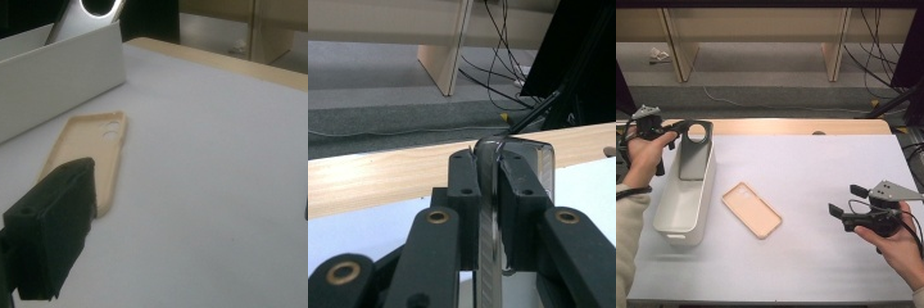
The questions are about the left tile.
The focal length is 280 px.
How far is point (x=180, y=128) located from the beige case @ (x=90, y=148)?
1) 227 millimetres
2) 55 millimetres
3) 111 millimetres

3

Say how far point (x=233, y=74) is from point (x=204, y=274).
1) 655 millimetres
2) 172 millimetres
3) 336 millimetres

3

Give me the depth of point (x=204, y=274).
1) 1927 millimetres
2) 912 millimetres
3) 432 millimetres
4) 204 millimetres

4

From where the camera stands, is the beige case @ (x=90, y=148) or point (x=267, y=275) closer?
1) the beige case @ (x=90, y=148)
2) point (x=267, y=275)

2

